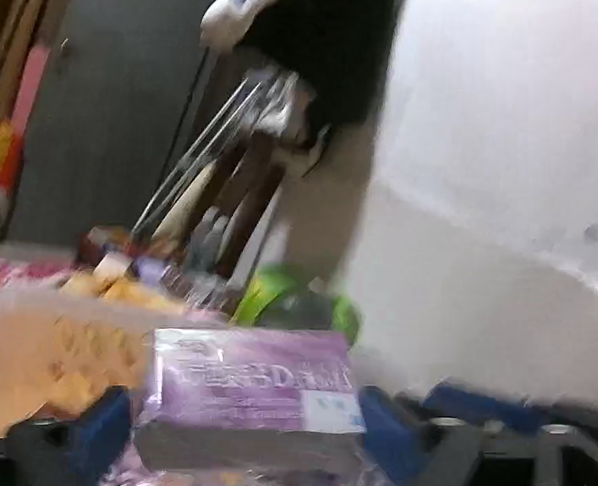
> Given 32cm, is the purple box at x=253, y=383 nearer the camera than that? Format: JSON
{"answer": true}
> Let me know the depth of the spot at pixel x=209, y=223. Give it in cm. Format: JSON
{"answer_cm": 155.1}
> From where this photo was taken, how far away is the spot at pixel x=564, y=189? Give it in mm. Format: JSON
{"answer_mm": 795}
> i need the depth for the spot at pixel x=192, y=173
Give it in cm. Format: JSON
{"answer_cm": 177.8}
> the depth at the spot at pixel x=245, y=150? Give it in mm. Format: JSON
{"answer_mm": 1705}
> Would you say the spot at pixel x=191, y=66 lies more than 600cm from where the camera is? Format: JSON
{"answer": false}
